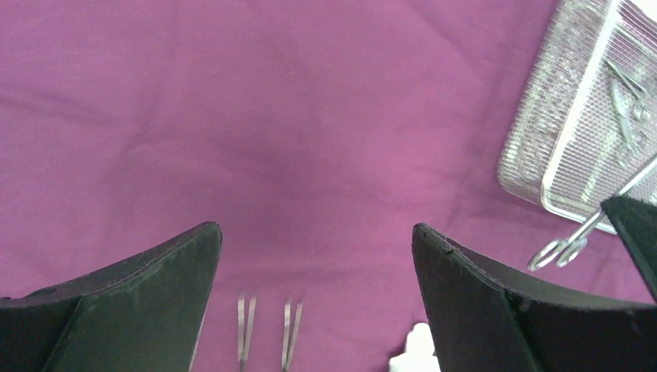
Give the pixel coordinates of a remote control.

This image doesn't seem to have a remote control in it.

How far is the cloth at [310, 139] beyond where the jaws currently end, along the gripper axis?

About 14.2 cm, forward only.

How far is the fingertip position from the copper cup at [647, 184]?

No copper cup in view, so I can't say.

